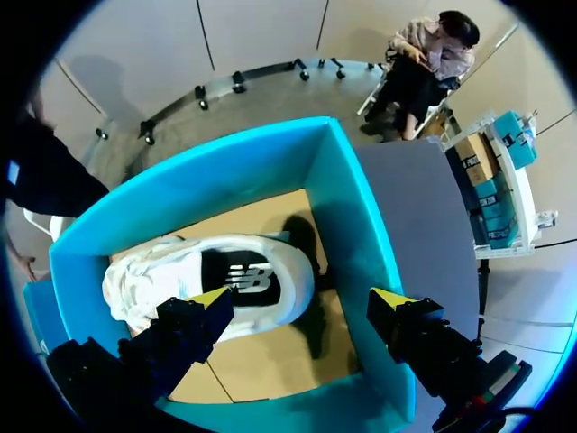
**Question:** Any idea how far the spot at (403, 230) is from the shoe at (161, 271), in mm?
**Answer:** ~309mm.

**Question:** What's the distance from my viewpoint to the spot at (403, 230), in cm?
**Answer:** ~26.3cm.

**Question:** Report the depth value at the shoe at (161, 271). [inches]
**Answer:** ~4.9in.

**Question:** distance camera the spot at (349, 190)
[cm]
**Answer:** ~12.2cm.

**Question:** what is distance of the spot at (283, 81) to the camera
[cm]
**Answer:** ~120.7cm.

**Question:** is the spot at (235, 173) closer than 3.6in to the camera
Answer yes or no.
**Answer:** No.

